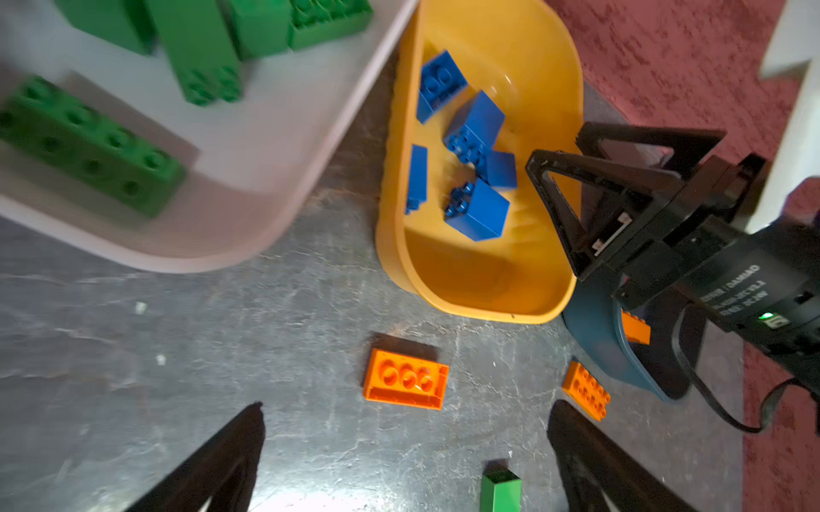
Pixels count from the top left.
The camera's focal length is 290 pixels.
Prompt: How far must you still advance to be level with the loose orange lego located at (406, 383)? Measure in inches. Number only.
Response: 3.7

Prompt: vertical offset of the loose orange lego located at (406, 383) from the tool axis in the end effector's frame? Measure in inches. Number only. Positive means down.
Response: 3.7

